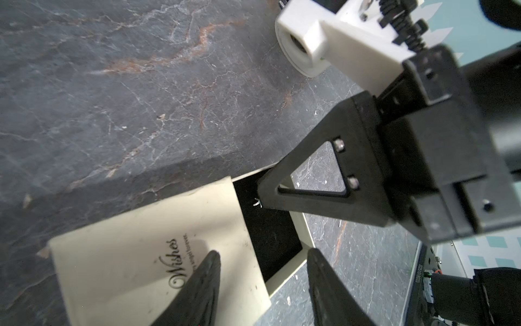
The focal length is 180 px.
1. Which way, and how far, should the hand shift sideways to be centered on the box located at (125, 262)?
It comes to 5.9 cm to the left.
